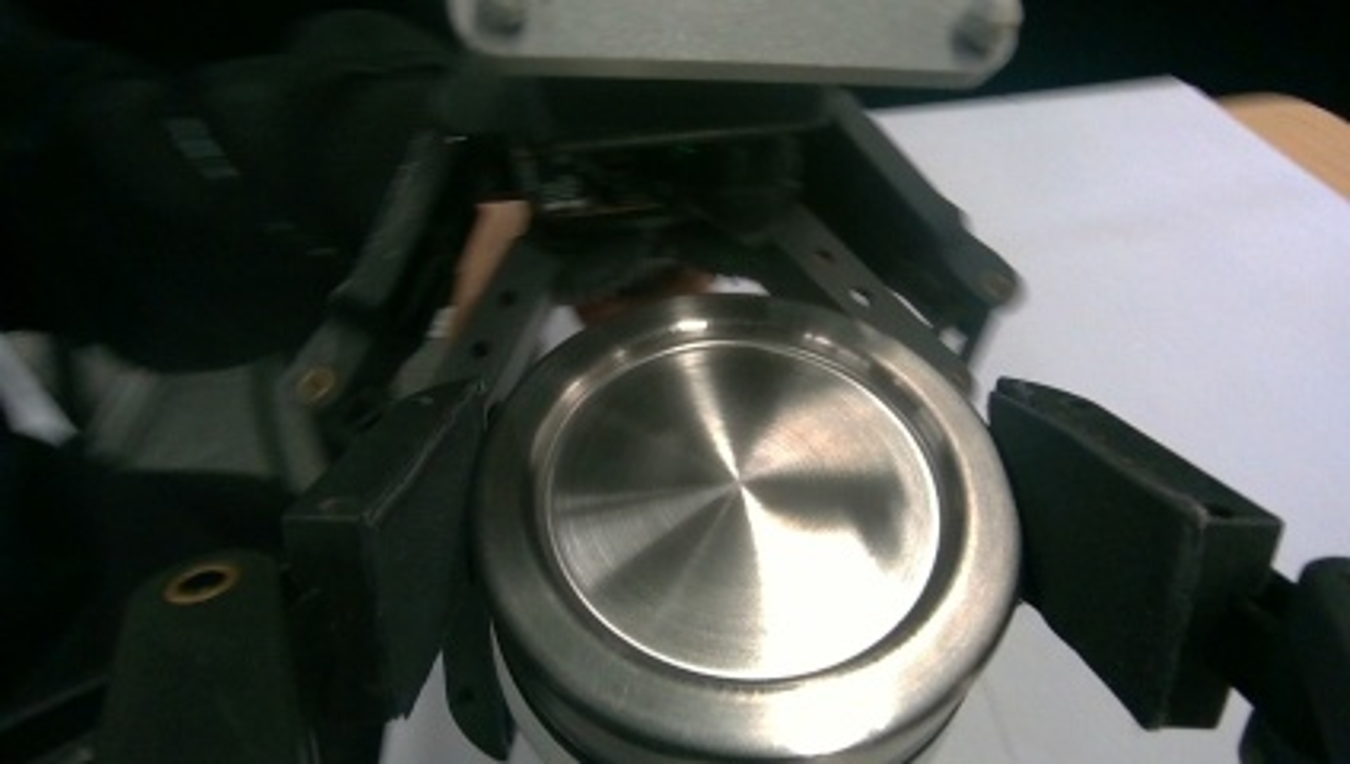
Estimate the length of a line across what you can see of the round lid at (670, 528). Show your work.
True span ~ 6.0 cm
Endpoints: (479, 528), (1014, 528)
Span in the image = 1014 - 479 = 535 px
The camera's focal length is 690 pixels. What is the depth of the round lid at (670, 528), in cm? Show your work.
Depth = focal length * true span / span in the image = 690 * 6.0 / 535 = 7.7 cm
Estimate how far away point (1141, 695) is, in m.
0.07
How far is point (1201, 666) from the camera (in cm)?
6.7
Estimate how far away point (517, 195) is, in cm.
13.3
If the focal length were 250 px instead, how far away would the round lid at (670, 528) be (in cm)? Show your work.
Depth = focal length * true span / span in the image = 250 * 6.0 / 535 = 2.8 cm
